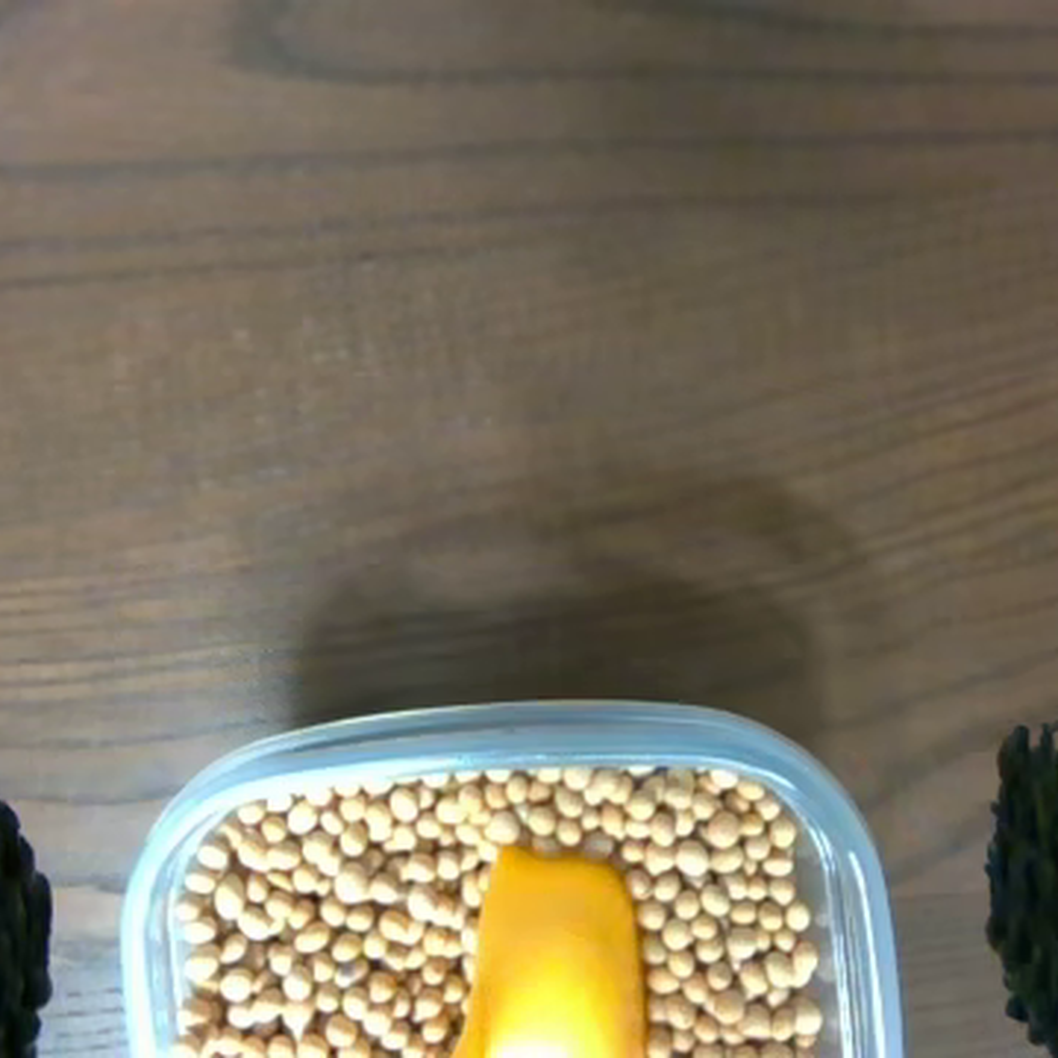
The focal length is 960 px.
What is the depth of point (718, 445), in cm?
26.3
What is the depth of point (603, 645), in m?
0.266
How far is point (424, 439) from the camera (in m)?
0.267
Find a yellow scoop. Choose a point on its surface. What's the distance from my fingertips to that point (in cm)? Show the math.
Where the fingertips would meet: pixel (480, 874), depth: about 9.5 cm
Yellow scoop: pixel (559, 1009), depth: about 18.5 cm
Forward = object depth - fingertip depth = 18.5 - 9.5 = 9.0 cm
Right of the fingertips: about 1.5 cm
Down from the fingertips: about 6.0 cm
Distance = sqrt(forward^2 + right^2 + down^2) = sqrt(9.0^2 + 1.5^2 + 6.0^2) = 10.9 cm
